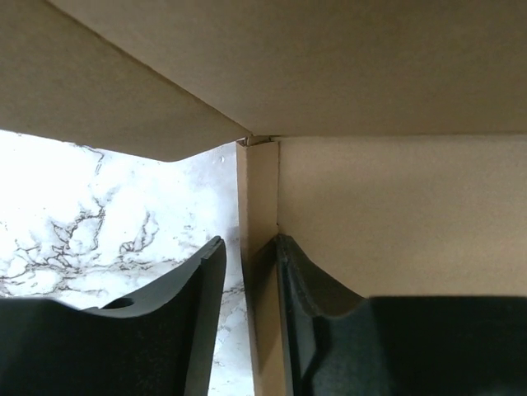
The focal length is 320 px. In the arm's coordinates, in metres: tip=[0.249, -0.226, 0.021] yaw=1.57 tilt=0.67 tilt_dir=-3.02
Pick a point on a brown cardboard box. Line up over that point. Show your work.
Brown cardboard box: pixel (377, 111)
Spot straight below the gripper: (250, 242)
Error right in the image: about 0.045 m
Error up in the image: about 0.055 m
Image right, in the arm's axes = (cos(yaw), sin(yaw)) = (cos(1.57), sin(1.57)) = (0.001, 1.000)
Image up, in the arm's axes = (-sin(yaw), cos(yaw)) = (-1.000, 0.001)
Move = error right * image right + error up * image up = 0.045 * (0.001, 1.000) + 0.055 * (-1.000, 0.001) = (-0.055, 0.045) m
Target = tip + move = (0.249, -0.226) + (-0.055, 0.045) = (0.194, -0.181) m
Length of the move = sqrt((-0.055)^2 + 0.045^2) = 0.071 m
Lined up before moving (within 0.02 m)? 0.071 >= 0.02, so no
